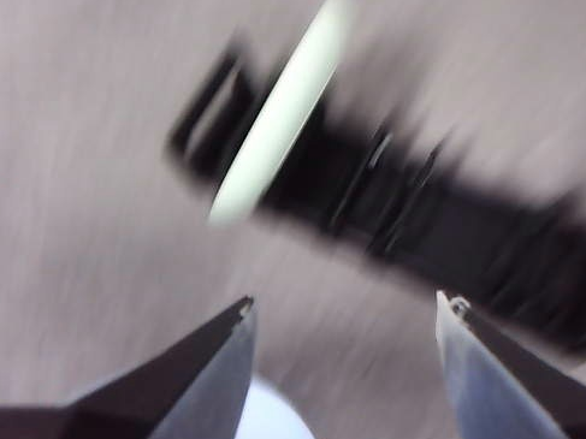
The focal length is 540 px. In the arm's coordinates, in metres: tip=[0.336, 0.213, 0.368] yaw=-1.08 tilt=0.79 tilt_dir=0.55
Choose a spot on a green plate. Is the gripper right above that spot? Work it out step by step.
Green plate: at (280, 104)
Going straight down, the gripper lands at: (375, 406)
Gap right in the picture ≈ -0.060 m
Gap up in the picture ≈ 0.177 m
Picture right, in the arm's axes = (cos(yaw), sin(yaw)) = (cos(-1.08), sin(-1.08)) = (0.471, -0.882)
Picture up, in the arm's axes = (-sin(yaw), cos(yaw)) = (0.882, 0.471)
Move = gap right * picture right + gap up * picture up = -0.060 * (0.471, -0.882) + 0.177 * (0.882, 0.471) = (0.128, 0.136) m
New position = tip + move = (0.336, 0.213) + (0.128, 0.136) = (0.464, 0.349) m
Length of the move = sqrt(0.128^2 + 0.136^2) = 0.187 m
Lined up (within 0.02 m)? 0.187 >= 0.02, so no
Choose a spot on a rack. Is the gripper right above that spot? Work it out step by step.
Rack: at (479, 231)
Going straight down, the gripper lands at: (375, 406)
Gap right in the picture ≈ 0.098 m
Gap up in the picture ≈ 0.153 m
Picture right, in the arm's axes = (cos(yaw), sin(yaw)) = (cos(-1.08), sin(-1.08)) = (0.471, -0.882)
Picture up, in the arm's axes = (-sin(yaw), cos(yaw)) = (0.882, 0.471)
Move = gap right * picture right + gap up * picture up = 0.098 * (0.471, -0.882) + 0.153 * (0.882, 0.471) = (0.181, -0.014) m
New position = tip + move = (0.336, 0.213) + (0.181, -0.014) = (0.517, 0.199) m
Length of the move = sqrt(0.181^2 + (-0.014)^2) = 0.182 m
Lined up (within 0.02 m)? 0.182 >= 0.02, so no
